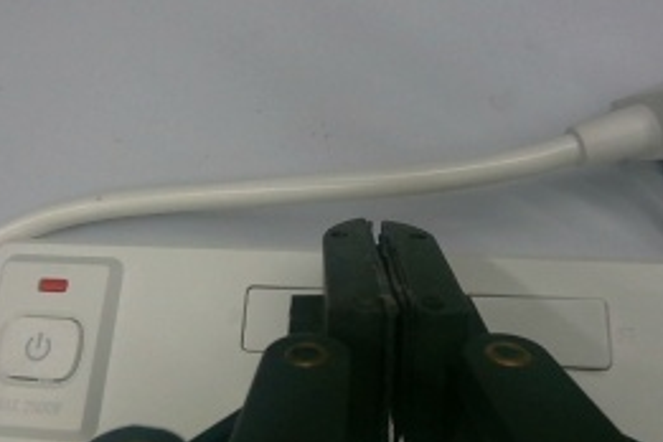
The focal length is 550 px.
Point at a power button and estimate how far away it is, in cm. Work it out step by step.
Position in the image: (41, 339)
Edge pixels: (39, 318), (39, 379)
Size in the image = 379 - 318 = 61 px
Actual size ≈ 1.3 cm
Distance from the camera = focal length × actual size / size in the image = 550 × 1.3 / 61 = 11.7 cm
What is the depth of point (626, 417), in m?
0.102
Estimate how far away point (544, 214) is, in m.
0.142
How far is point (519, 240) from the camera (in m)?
0.141
